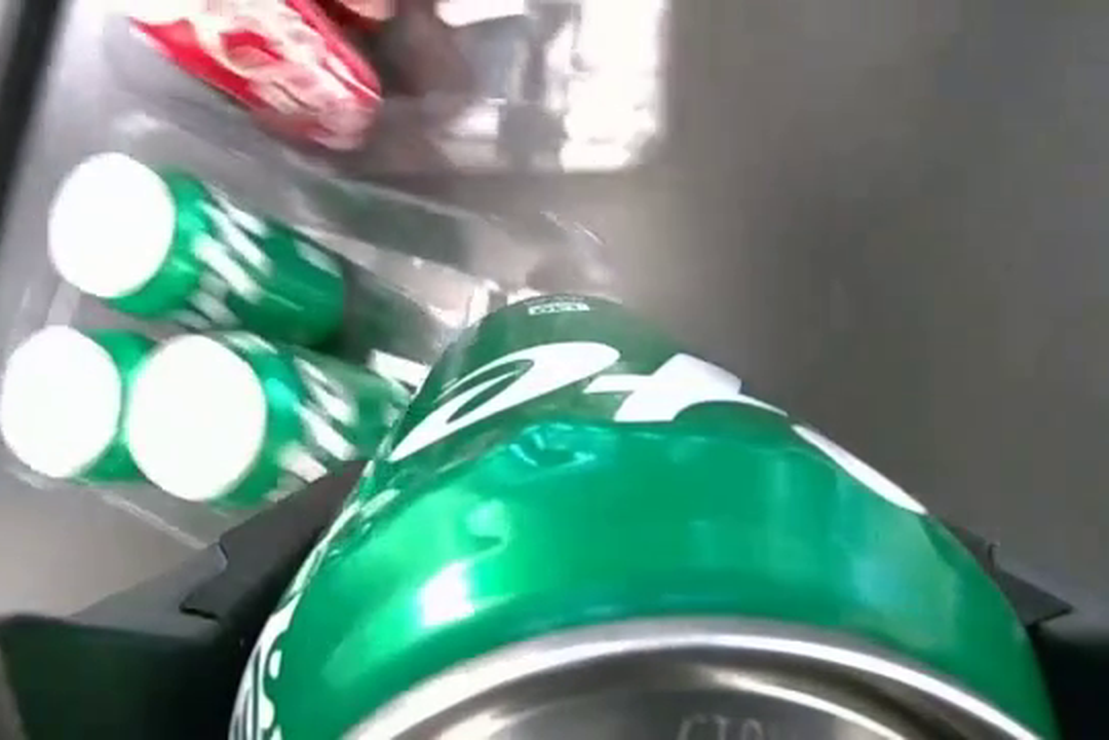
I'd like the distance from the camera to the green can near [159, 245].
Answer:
9.9 in.
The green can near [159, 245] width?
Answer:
2.3 in.
